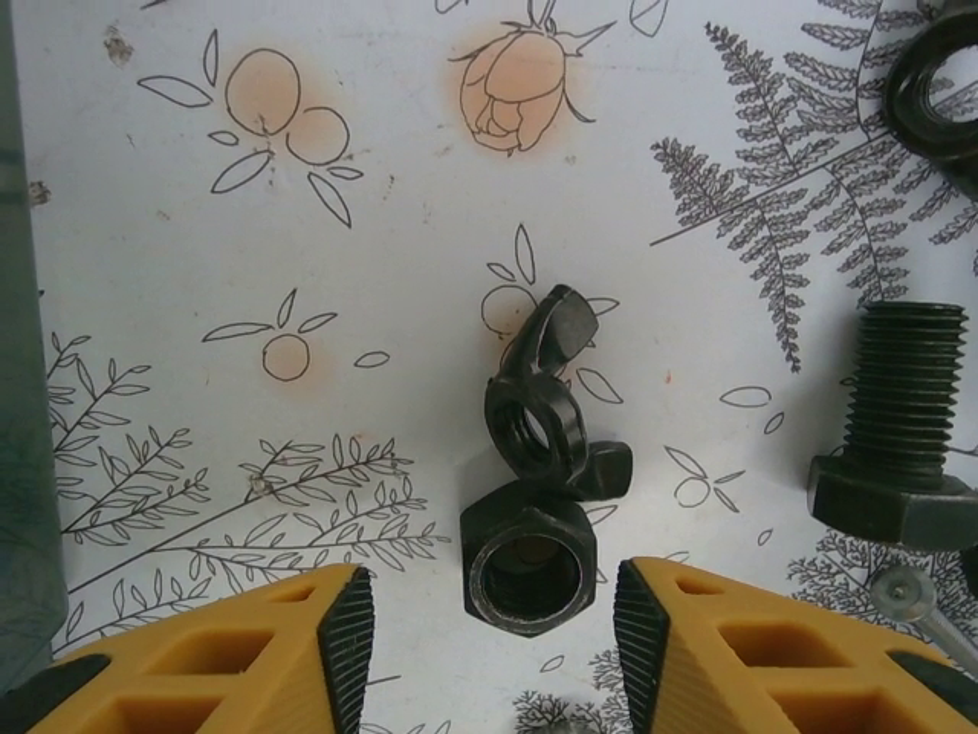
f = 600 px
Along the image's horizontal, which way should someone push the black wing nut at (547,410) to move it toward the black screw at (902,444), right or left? right
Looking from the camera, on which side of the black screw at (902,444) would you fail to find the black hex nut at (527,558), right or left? right
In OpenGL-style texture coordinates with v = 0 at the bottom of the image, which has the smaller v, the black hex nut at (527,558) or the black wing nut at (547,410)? the black hex nut
